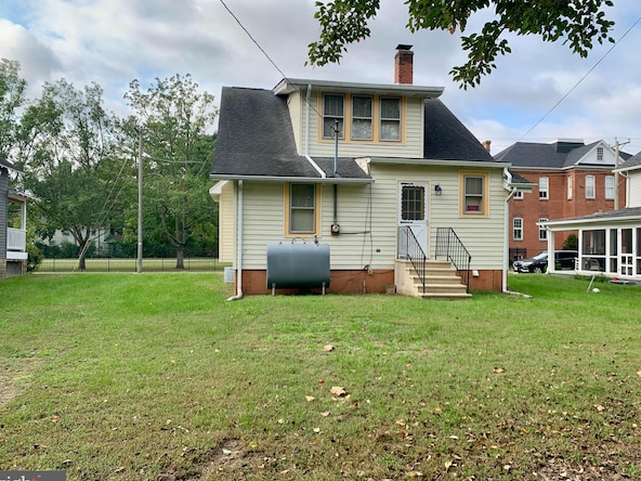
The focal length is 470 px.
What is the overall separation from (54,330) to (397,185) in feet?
29.3

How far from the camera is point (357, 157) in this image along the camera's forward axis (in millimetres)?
13482

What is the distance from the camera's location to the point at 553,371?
5.19 meters

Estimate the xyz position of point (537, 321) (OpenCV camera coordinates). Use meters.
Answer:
(3.83, 1.42, 8.31)

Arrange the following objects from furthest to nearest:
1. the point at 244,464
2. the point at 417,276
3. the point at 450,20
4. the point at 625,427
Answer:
the point at 417,276, the point at 450,20, the point at 625,427, the point at 244,464

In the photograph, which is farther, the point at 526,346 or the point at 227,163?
the point at 227,163

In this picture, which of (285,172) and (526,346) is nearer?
(526,346)

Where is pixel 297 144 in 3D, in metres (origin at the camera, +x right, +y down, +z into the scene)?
(-0.67, -2.77, 13.70)

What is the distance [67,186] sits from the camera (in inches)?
1199

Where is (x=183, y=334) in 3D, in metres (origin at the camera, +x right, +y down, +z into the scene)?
(-2.05, 1.41, 7.16)

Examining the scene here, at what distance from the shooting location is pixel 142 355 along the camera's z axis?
19.2ft

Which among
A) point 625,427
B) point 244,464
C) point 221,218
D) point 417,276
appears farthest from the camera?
point 221,218

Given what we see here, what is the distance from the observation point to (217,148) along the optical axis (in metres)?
13.0

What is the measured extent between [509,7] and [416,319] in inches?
204

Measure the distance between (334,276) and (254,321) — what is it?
16.0 ft

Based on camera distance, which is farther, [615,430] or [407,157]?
[407,157]

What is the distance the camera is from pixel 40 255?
79.7 ft

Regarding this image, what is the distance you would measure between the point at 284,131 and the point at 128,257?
118 feet

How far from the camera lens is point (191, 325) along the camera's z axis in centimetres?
786

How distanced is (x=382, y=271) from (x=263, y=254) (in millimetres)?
3319

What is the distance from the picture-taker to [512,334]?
283 inches

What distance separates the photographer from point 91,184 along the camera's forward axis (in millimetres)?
30977

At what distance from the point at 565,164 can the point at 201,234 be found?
30.1 m
